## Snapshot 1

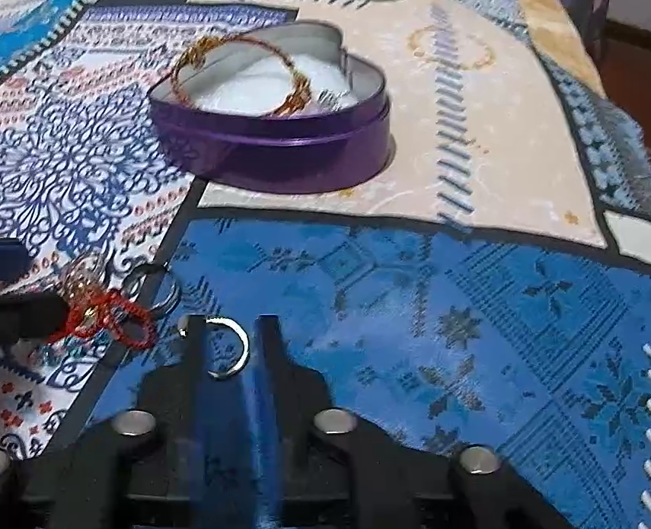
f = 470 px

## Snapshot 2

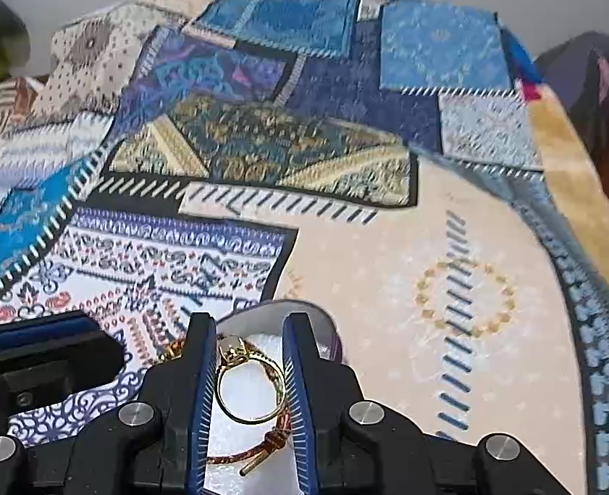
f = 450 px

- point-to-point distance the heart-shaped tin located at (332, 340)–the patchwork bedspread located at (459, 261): 104 mm.
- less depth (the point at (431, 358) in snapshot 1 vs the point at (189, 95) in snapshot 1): The point at (431, 358) in snapshot 1.
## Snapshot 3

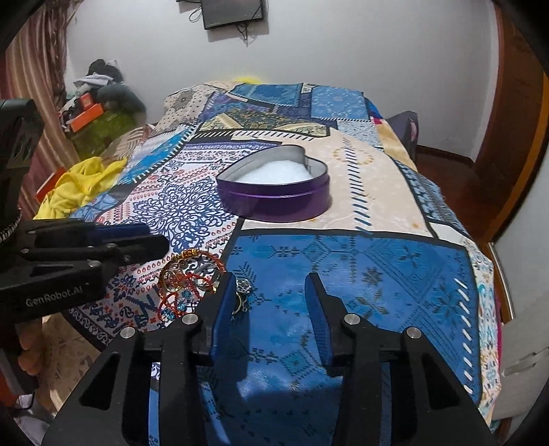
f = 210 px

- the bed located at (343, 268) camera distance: 131 mm.
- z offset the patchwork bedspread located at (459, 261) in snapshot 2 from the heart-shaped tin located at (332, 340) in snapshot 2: 63 mm.
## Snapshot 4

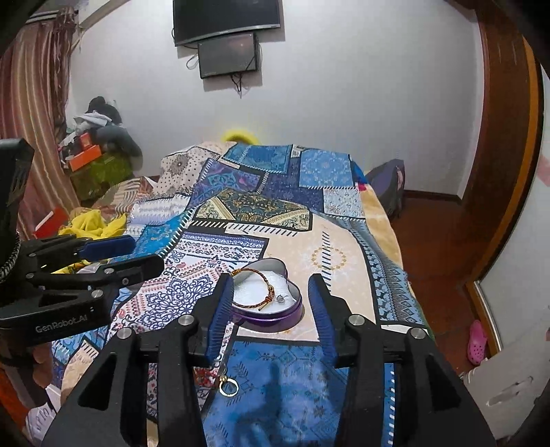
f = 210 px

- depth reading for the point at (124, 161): 1483 mm.
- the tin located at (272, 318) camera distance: 214 mm.
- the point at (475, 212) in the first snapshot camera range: 169 mm.
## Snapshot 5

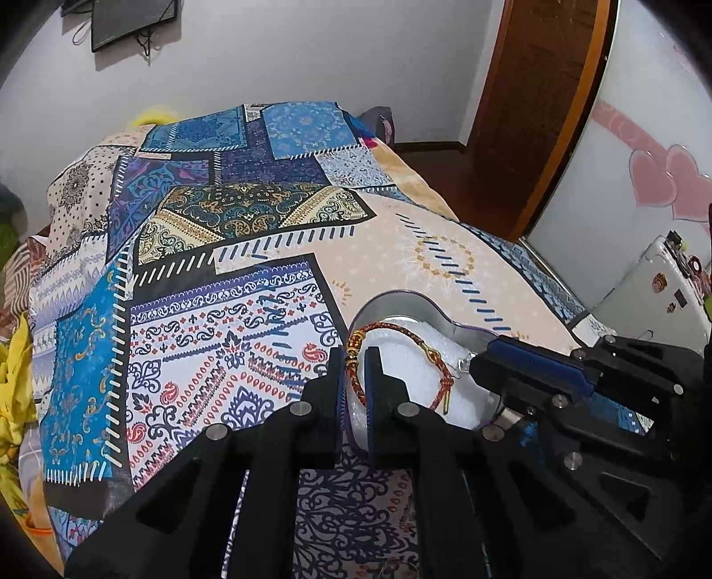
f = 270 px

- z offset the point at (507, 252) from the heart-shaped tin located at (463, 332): 99 mm.
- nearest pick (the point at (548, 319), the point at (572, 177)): The point at (548, 319).
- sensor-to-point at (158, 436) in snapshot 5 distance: 121 mm.
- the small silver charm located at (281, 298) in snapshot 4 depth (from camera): 244 mm.
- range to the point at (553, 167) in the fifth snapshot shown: 801 mm.
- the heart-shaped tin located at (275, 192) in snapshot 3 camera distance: 162 mm.
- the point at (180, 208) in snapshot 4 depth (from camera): 589 mm.
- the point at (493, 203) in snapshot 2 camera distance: 302 mm.
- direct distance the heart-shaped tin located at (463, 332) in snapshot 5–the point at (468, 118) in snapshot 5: 2180 mm.
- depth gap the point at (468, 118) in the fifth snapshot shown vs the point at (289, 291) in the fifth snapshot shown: 1481 mm.
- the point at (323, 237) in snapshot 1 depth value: 167 mm.
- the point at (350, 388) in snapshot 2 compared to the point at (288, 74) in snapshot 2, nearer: The point at (350, 388) in snapshot 2.
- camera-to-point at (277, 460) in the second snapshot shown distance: 154 mm.
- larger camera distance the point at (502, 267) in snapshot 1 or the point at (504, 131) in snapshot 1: The point at (504, 131) in snapshot 1.
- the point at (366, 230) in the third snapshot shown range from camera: 150 mm.
